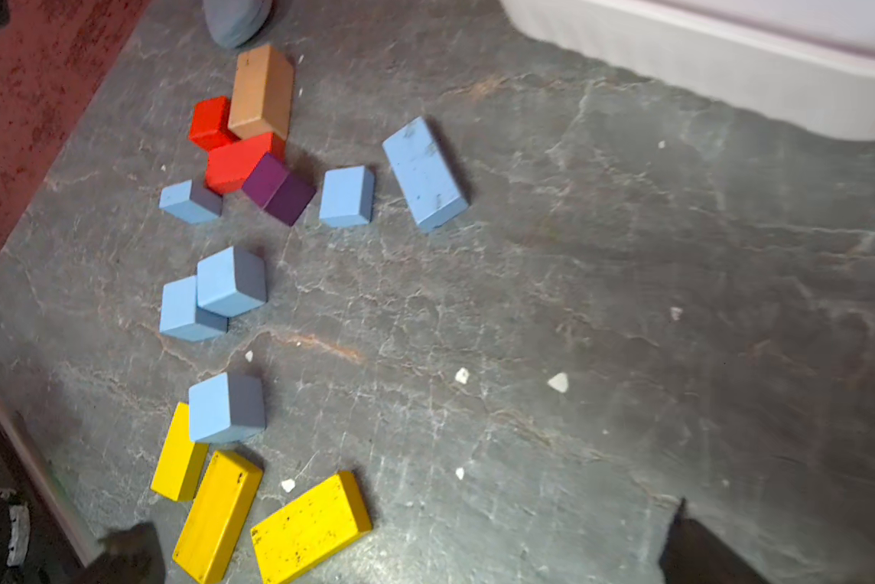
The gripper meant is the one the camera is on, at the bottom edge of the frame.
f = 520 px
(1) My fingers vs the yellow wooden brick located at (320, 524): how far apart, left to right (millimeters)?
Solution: Measured left/right from the fingertips, the yellow wooden brick located at (320, 524) sits 44 millimeters to the left.
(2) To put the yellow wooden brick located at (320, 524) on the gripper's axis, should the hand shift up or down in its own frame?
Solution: In the tool frame, the vertical direction toward the yellow wooden brick located at (320, 524) is down.
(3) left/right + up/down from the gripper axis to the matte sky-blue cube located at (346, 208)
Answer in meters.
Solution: In the gripper frame, pointing the fingers straight at the matte sky-blue cube located at (346, 208) calls for a shift of 0.038 meters to the left and 0.023 meters down.
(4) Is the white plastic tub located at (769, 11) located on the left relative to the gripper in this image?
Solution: nope
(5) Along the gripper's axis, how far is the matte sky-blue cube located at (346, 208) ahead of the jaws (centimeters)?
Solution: The forward offset of the matte sky-blue cube located at (346, 208) from the gripper's fingertips along the tool axis is 23.0 centimeters.
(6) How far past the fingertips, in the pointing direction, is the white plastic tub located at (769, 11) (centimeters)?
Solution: Along where the gripper points, the separation between its tips and the white plastic tub located at (769, 11) is 21.4 centimeters.
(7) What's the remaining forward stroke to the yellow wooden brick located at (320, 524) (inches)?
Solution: Only counting the approach direction, the yellow wooden brick located at (320, 524) is forward of the fingertip plane by 4.5 inches.
